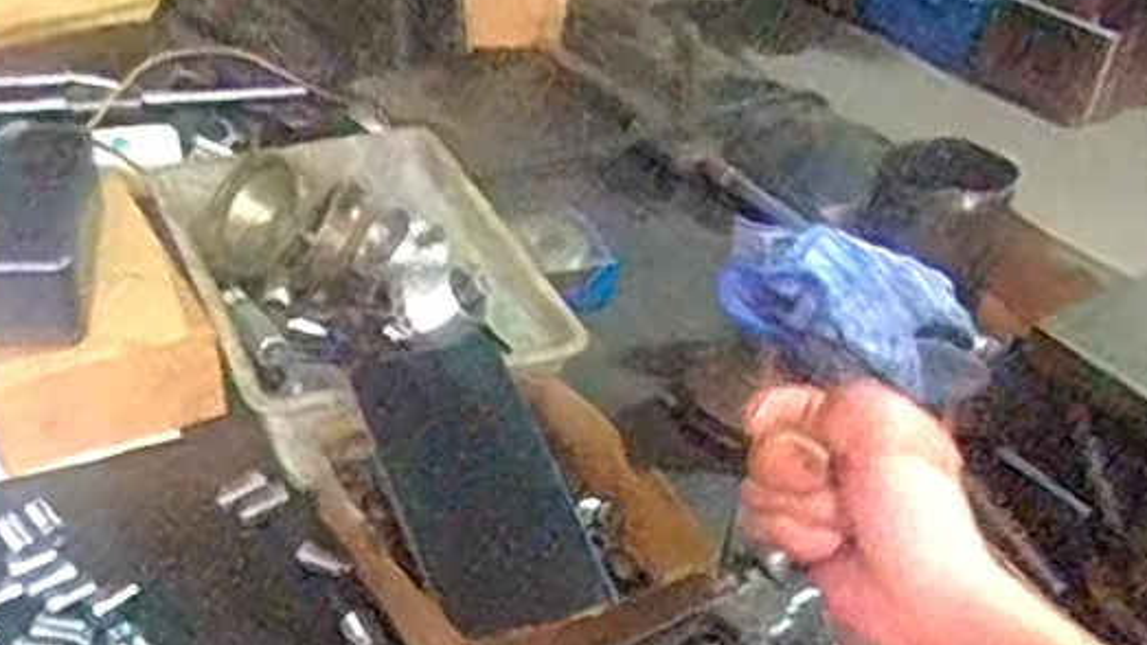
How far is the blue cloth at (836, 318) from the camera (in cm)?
70.5
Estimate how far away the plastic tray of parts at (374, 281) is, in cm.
73.2
